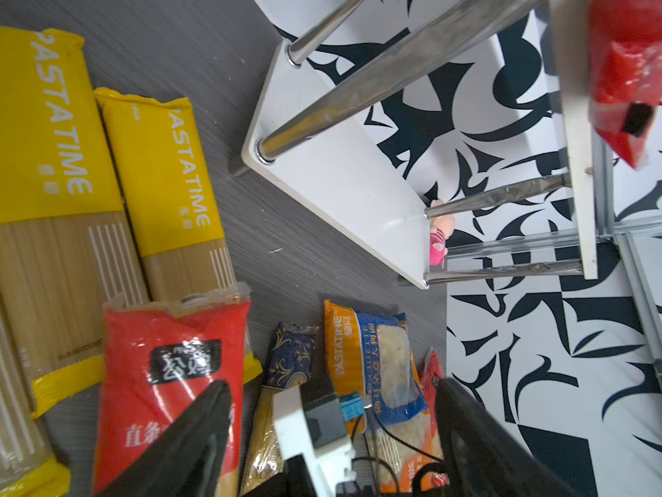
If only the left half of the picture were kept, would the yellow pack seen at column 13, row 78 be cropped out?
=> No
To approach the yellow pack from its side facing toward the gripper, should you come in from the right or left, in the camera's view?
=> Right
